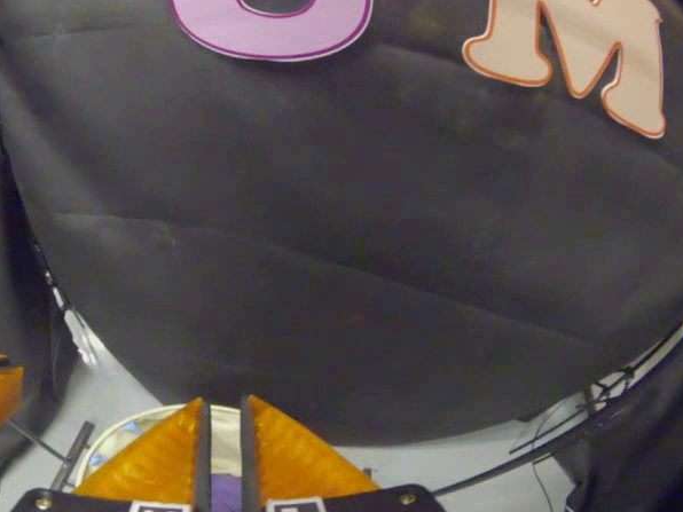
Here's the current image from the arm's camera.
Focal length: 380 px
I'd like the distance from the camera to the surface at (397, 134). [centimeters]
approximately 44.1 centimeters
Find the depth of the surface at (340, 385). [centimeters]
approximately 71.1 centimeters
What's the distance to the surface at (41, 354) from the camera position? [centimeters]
approximately 65.5 centimeters
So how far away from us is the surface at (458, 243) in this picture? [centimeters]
approximately 51.7 centimeters
